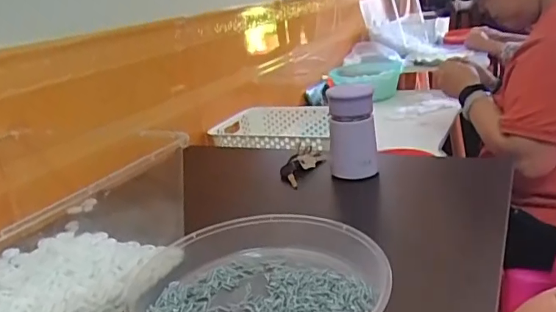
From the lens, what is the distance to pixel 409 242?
0.831m

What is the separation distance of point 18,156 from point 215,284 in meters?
0.366

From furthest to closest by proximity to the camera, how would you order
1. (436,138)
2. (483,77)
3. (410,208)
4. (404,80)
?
(404,80), (436,138), (483,77), (410,208)

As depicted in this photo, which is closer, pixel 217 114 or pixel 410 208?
pixel 410 208

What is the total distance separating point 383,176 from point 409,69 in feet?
3.602

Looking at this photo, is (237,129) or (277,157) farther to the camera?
(237,129)

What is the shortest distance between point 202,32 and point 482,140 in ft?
2.234

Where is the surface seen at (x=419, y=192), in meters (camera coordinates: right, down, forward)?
(0.230, 0.059, 0.785)

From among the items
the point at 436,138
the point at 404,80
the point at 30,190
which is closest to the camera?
the point at 30,190

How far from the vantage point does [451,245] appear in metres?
0.841

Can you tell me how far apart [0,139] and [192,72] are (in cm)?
69.4

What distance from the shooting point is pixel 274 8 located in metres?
1.380

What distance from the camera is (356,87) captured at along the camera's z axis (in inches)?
27.50

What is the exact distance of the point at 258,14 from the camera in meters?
1.292

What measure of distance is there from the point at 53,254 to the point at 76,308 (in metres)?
0.172

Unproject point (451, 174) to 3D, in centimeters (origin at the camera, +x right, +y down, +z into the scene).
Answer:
(28.2, 3.0, 78.7)

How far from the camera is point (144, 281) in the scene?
0.511m

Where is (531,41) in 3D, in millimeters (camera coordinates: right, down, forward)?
(475, -214, 908)

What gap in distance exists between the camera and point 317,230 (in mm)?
539

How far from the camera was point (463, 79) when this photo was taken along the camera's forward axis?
117.5cm

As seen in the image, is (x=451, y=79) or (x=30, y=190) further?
(x=451, y=79)

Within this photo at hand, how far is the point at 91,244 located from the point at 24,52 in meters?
0.318

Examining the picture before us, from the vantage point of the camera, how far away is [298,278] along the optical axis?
18.96 inches
